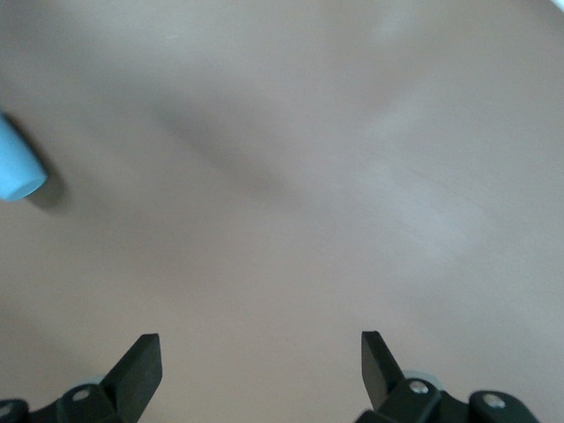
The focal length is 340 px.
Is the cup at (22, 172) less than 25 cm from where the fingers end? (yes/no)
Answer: no
